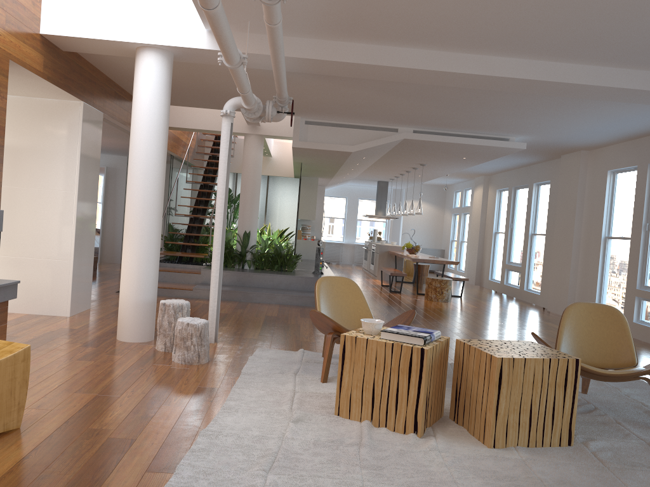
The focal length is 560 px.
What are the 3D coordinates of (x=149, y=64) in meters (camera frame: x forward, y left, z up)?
(4.94, 1.54, 1.58)

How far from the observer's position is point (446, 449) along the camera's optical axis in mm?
3051

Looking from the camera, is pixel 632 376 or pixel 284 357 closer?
pixel 632 376

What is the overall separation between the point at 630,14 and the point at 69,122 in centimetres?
520

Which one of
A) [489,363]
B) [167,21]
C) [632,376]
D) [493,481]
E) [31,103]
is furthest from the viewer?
[31,103]

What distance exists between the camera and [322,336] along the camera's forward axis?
597cm

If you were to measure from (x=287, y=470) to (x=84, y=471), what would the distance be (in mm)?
905

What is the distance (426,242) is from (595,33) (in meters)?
13.5

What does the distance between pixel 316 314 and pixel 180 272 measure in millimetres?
4813

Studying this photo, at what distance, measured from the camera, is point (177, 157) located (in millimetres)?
10893

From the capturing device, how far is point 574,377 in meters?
3.27

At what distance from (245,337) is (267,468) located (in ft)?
9.95

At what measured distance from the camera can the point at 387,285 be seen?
40.1ft

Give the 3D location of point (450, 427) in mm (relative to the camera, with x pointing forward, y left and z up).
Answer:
(3422, -762, -1117)

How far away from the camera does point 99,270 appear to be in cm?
1066

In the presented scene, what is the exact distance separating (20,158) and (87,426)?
3922 millimetres

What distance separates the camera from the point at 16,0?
4413mm

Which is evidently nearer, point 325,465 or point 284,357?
point 325,465

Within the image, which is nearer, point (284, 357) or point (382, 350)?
point (382, 350)

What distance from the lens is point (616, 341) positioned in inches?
164

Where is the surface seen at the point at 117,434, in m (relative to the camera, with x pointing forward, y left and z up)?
(2.94, 1.09, -1.00)

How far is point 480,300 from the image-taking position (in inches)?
419

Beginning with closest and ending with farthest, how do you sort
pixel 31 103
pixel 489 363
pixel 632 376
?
pixel 489 363
pixel 632 376
pixel 31 103
